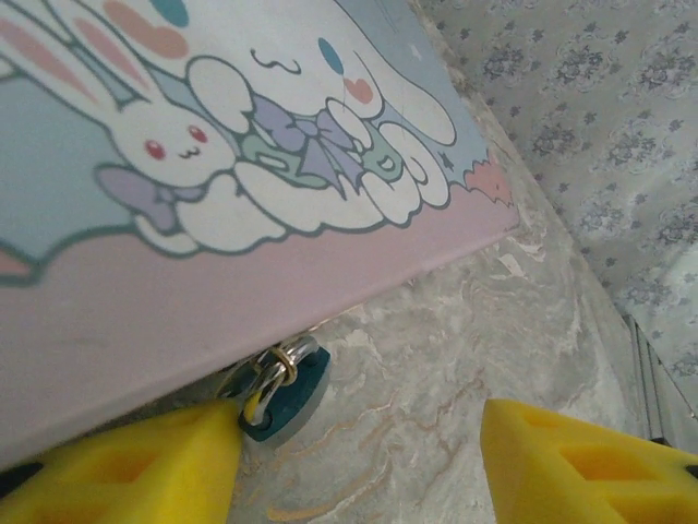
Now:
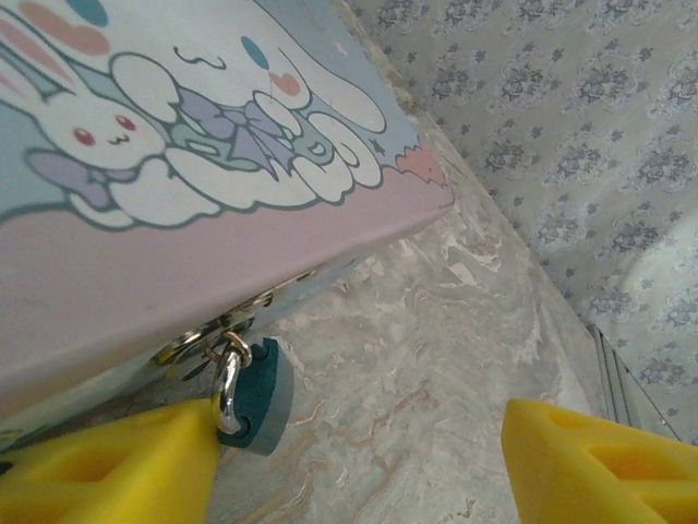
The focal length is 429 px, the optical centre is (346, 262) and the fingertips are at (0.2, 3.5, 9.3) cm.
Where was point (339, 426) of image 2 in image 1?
[411, 412]
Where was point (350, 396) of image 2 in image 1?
[419, 385]
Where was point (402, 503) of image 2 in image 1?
[462, 483]
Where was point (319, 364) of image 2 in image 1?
[393, 354]
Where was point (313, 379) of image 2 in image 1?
[389, 369]
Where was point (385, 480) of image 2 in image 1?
[448, 462]
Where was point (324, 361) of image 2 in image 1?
[397, 352]
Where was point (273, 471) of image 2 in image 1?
[361, 450]
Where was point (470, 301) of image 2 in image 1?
[518, 293]
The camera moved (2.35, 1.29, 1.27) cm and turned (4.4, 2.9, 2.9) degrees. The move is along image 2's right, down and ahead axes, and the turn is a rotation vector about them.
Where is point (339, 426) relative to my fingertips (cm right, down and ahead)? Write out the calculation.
Same point in image 1: (411, 412)
Lens distortion: small
Corrected for the turn = (411, 412) rotated by (-4.4, -2.9, -2.9) degrees = (399, 446)
Disparity in x = 399 - 339 = 60 px
Pixels from centre = 399 - 346 = 53 px
Depth = (focal length * move right - pixels from centre * move ahead) / disparity = (429 * 2.35 - 53 * 1.27) / 60 = (1008.15 - 67.31) / 60 = 940.84 / 60 = 15.7 cm
Right of the camera = (x - centre x) * depth / focal length = (339 - 346) * 15.7 / 429 = -0.3 cm
Down from the camera = (y - centre y) * depth / focal length = (426 - 262) * 15.7 / 429 = 6.0 cm
Offset = (right, down, depth) - fingertips = (-0.3, 6.0, 15.7) - (0.2, 3.5, 9.3) = (-0.5, 2.5, 6.4) cm
Between the fingers? no
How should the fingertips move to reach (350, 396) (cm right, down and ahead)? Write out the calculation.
Same point in image 1: (419, 385)
Lens distortion: small
Corrected for the turn = (419, 385) rotated by (-4.4, -2.9, -2.9) degrees = (405, 417)
Disparity in x = 405 - 350 = 55 px
Pixels from centre = 405 - 346 = 59 px
Depth = (focal length * move right - pixels from centre * move ahead) / disparity = (429 * 2.35 - 59 * 1.27) / 55 = (1008.15 - 74.93) / 55 = 933.22 / 55 = 17.0 cm
Right of the camera = (x - centre x) * depth / focal length = (350 - 346) * 17.0 / 429 = 0.2 cm
Down from the camera = (y - centre y) * depth / focal length = (396 - 262) * 17.0 / 429 = 5.3 cm
Offset = (right, down, depth) - fingertips = (0.2, 5.3, 17.0) - (0.2, 3.5, 9.3) = (0.0, 1.8, 7.7) cm
Between the fingers? no
